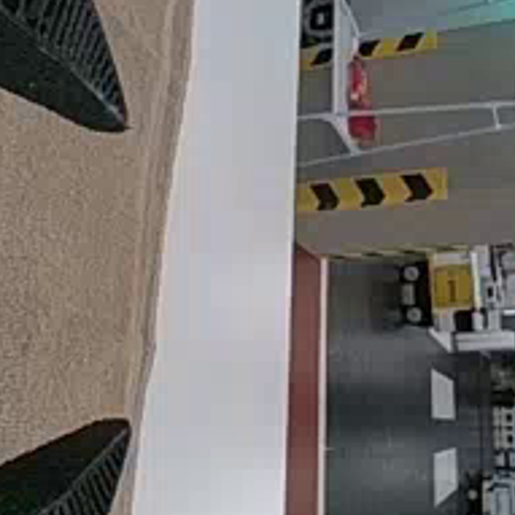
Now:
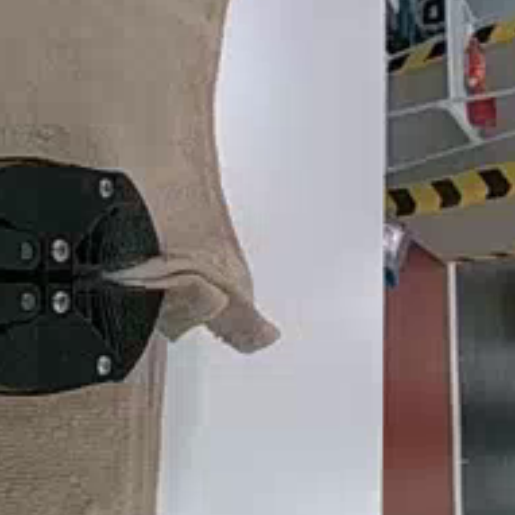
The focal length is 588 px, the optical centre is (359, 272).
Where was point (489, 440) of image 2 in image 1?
[353, 427]
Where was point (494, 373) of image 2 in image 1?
[359, 362]
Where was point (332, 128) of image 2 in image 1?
[259, 205]
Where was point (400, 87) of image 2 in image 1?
hidden
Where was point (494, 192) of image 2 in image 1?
[369, 200]
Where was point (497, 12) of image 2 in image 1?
[381, 28]
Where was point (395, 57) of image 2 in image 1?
hidden
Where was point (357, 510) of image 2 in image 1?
out of view
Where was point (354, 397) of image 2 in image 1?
[269, 430]
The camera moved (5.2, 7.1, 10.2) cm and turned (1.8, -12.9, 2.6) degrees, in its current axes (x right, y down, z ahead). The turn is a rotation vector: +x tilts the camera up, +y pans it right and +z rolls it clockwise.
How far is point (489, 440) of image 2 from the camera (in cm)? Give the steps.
Same point in image 1: (353, 427)
Lens distortion: small
Corrected for the turn = (353, 427) rotated by (-1.8, 12.9, -2.6) degrees = (496, 448)
Disparity in y = 448 - 440 = 8 px, too small to triangulate
Depth by eye ≈ 347.9 cm
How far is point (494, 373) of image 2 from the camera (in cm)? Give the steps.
Same point in image 1: (359, 362)
Lens distortion: small
Corrected for the turn = (359, 362) rotated by (-1.8, 12.9, -2.6) degrees = (499, 381)
Disparity in y = 381 - 373 = 8 px, too small to triangulate
Depth by eye ≈ 375.4 cm
